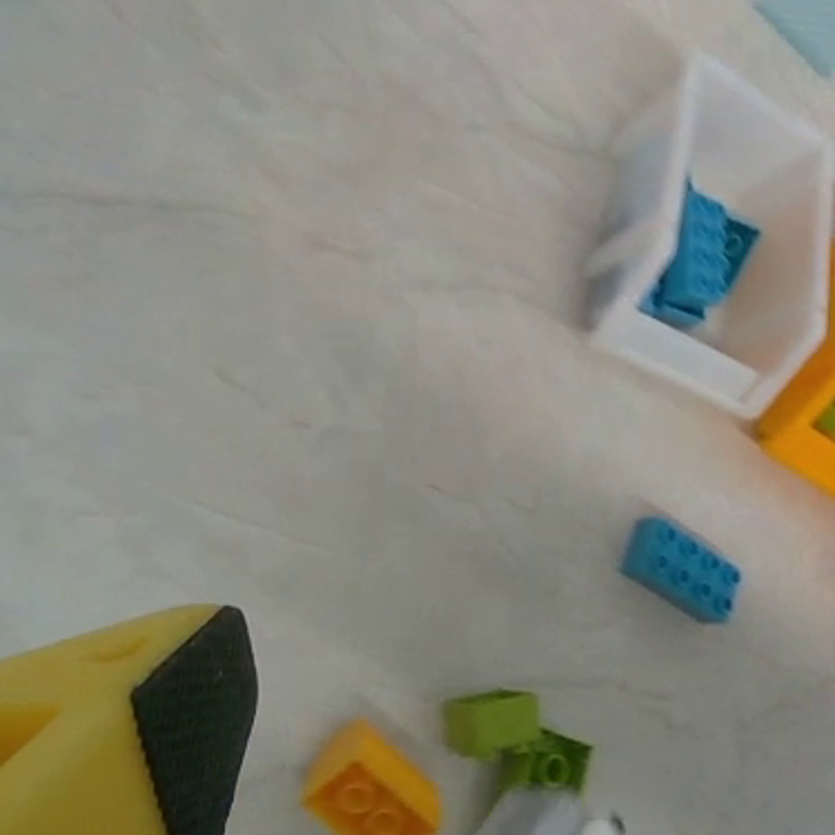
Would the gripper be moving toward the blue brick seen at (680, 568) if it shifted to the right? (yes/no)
yes
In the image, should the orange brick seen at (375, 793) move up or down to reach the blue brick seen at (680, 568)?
up
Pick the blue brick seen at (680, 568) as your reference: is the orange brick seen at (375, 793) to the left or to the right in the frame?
left
